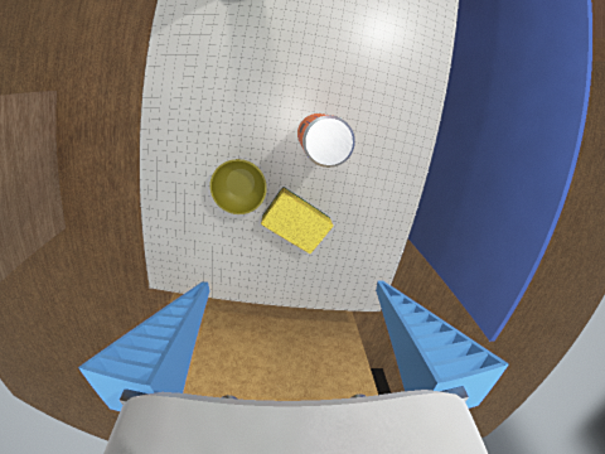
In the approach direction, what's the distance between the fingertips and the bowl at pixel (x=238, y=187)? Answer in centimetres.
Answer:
Looking down the gripper's axis, the fingertips are behind the bowl at pixel (x=238, y=187) by 33.5 centimetres.
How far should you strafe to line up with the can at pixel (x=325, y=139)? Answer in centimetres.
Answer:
Laterally, the can at pixel (x=325, y=139) lies away from the gripper tips by 4.1 centimetres to the right.
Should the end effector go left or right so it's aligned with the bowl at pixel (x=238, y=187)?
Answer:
Relative to my fingers, the bowl at pixel (x=238, y=187) is on my left.
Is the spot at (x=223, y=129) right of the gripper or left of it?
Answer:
With the gripper as reference, the spot at (x=223, y=129) sits to the left.
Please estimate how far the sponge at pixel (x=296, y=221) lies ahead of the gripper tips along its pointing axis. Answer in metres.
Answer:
Counting only the direction the gripper points, the sponge at pixel (x=296, y=221) is ahead of the jaw tips by 0.307 metres.
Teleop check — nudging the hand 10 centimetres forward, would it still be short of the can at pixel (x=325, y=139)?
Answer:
yes
